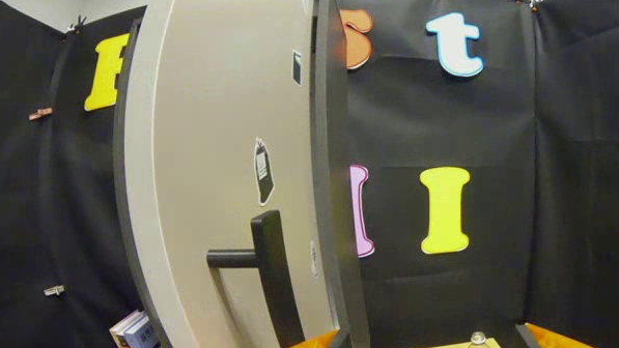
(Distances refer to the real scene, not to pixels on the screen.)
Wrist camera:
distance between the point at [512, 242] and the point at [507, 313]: 12.4 inches.
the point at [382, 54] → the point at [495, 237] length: 30.8 inches.
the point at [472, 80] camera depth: 38.2 inches.
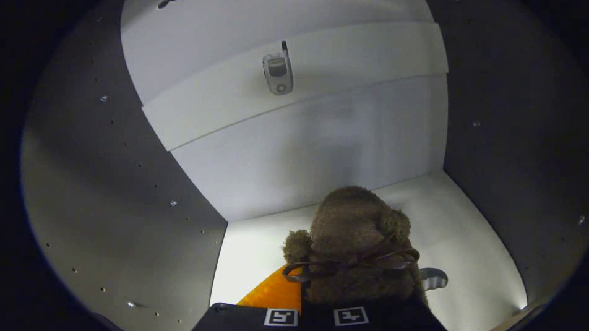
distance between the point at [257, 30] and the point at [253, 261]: 11.2 inches.
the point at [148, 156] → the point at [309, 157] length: 7.5 inches.
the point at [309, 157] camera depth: 8.9 inches.
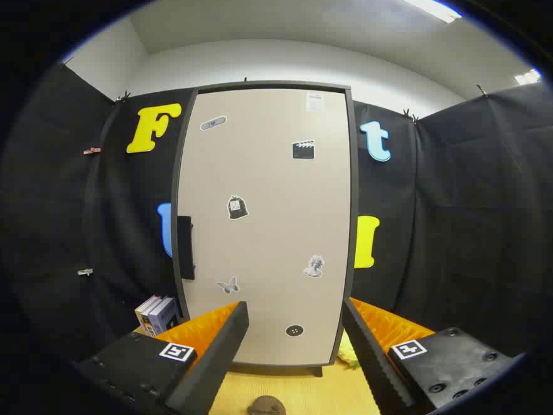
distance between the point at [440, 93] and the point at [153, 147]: 83.9 inches.
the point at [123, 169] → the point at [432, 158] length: 64.9 inches.
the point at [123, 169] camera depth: 32.2 inches.
